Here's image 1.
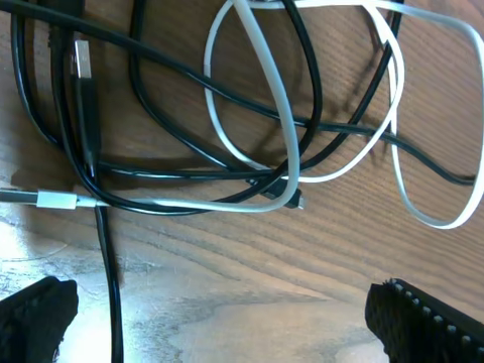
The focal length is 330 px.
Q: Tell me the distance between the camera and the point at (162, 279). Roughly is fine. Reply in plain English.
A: 16cm or so.
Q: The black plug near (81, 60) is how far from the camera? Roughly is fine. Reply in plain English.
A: It's 12cm away.
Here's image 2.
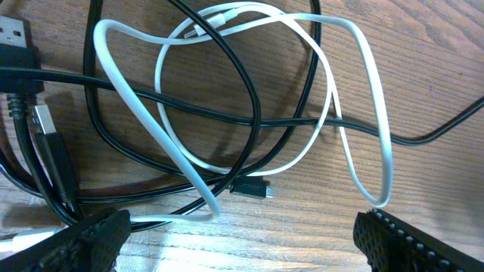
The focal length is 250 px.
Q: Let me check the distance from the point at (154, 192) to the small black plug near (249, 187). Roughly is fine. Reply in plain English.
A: It's about 5cm.
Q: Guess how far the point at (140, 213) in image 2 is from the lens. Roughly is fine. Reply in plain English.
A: Roughly 13cm from the viewpoint.
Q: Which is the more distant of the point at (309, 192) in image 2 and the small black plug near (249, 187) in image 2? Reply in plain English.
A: The point at (309, 192) in image 2, it's more distant.
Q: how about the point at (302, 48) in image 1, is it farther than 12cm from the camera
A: Yes.
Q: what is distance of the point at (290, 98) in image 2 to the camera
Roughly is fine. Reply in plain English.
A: Around 16cm.
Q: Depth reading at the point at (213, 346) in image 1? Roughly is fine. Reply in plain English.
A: Its depth is about 18cm.
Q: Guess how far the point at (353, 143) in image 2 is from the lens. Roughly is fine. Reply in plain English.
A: Its depth is about 17cm.
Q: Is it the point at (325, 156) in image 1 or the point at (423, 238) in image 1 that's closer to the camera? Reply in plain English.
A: The point at (325, 156) in image 1 is nearer.
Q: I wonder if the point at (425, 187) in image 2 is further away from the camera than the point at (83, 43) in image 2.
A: Yes.
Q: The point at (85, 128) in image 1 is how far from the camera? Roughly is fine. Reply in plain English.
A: It's about 13cm away.
